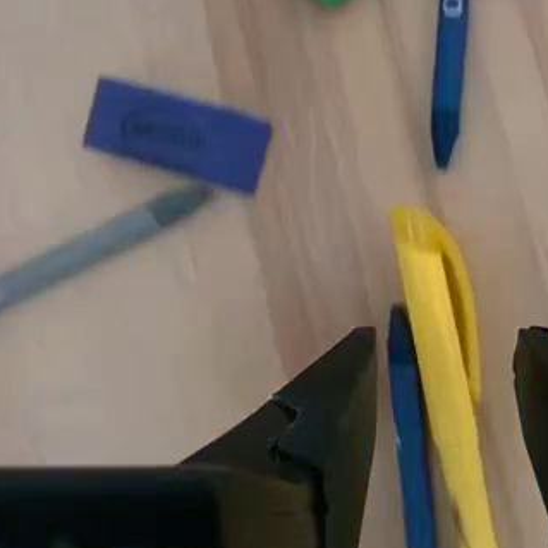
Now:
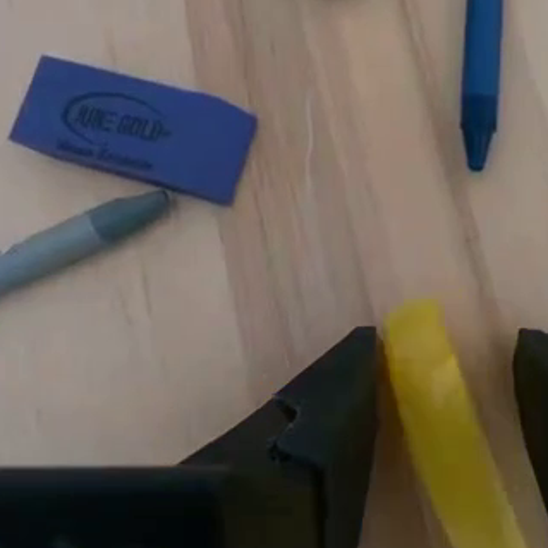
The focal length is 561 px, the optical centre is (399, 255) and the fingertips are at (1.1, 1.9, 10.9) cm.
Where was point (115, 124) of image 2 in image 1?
[162, 134]
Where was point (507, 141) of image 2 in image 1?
[468, 143]
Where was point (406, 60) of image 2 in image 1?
[387, 71]
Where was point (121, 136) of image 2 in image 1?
[167, 144]
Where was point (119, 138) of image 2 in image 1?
[166, 145]
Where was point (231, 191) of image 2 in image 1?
[253, 184]
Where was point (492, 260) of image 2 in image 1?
[455, 240]
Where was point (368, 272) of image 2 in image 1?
[360, 249]
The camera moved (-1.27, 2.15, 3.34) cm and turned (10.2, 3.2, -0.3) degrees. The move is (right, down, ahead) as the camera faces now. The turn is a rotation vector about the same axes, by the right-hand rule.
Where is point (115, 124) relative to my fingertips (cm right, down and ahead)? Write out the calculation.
Same point in image 1: (162, 134)
Lens distortion: small
With the camera's turn undone = (162, 134) rotated by (-10.2, -3.2, 0.3) degrees = (130, 233)
Shift in y = 233 - 124 = 109 px
Pixels from centre = 233 - 255 = -22 px
Depth = (focal length × move down - pixels from centre × move ahead) / shift = (561 × 2.15 - (-22) × 3.34) / 109 = (1206.15 - (-73.48)) / 109 = 1279.63 / 109 = 11.7 cm
Right of the camera = (x - centre x) × depth / focal length = (115 - 399) × 11.7 / 561 = -5.9 cm
Down from the camera = (y - centre y) × depth / focal length = (124 - 255) × 11.7 / 561 = -2.7 cm
Offset = (right, down, depth) - fingertips = (-5.9, -2.7, 11.7) - (1.1, 1.9, 10.9) = (-7.0, -4.6, 0.8) cm
Between the fingers? no
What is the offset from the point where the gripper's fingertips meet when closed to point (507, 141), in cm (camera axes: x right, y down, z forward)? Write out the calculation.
Same point in image 1: (468, 143)
Lens distortion: small
With the camera's turn undone = (468, 143) rotated by (-10.2, -3.2, 0.3) degrees = (436, 245)
Shift in y = 245 - 141 = 104 px
Pixels from centre = 245 - 255 = -10 px
Depth = (focal length × move down - pixels from centre × move ahead) / shift = (561 × 2.15 - (-10) × 3.34) / 104 = (1206.15 - (-33.4)) / 104 = 1239.55 / 104 = 11.9 cm
Right of the camera = (x - centre x) × depth / focal length = (507 - 399) × 11.9 / 561 = 2.3 cm
Down from the camera = (y - centre y) × depth / focal length = (141 - 255) × 11.9 / 561 = -2.4 cm
Offset = (right, down, depth) - fingertips = (2.3, -2.4, 11.9) - (1.1, 1.9, 10.9) = (1.2, -4.3, 1.0) cm
Between the fingers? no
